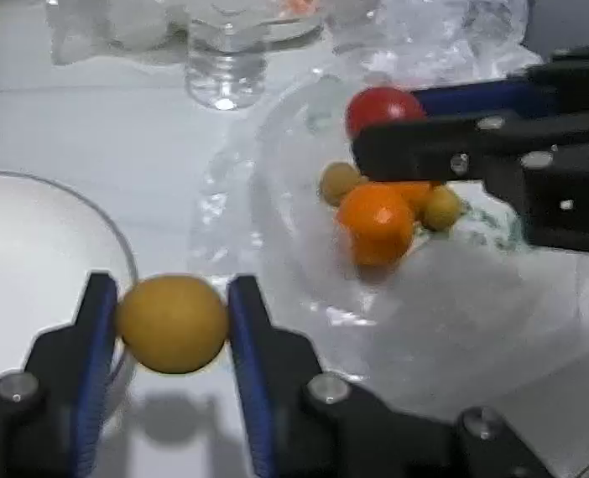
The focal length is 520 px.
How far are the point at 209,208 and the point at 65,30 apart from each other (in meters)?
0.255

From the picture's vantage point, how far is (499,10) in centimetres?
37.3

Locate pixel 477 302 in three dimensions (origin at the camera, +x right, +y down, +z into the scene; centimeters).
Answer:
(10.2, 3.7, 27.2)

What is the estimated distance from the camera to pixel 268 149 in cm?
29.3

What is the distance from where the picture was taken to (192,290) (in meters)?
0.114

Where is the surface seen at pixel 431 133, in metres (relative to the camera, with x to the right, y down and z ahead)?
(0.039, -0.027, 0.137)

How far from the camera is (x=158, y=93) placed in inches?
15.35

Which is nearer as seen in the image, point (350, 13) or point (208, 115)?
point (208, 115)

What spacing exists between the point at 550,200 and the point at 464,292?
0.622 ft

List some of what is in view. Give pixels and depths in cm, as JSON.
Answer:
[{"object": "white plate", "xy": [5, 209], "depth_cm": 24.1}, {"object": "small tan round fruit", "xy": [173, 324], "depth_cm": 10.9}]

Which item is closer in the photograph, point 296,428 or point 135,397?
point 296,428

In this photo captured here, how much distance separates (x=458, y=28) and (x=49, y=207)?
33.1 centimetres

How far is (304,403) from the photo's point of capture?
0.083 meters

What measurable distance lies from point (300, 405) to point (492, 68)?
389 mm

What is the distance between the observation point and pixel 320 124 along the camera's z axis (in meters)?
0.338

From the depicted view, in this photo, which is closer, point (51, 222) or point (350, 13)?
point (51, 222)

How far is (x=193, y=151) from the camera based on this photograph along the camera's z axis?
340 millimetres

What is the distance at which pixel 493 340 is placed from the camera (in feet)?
0.833
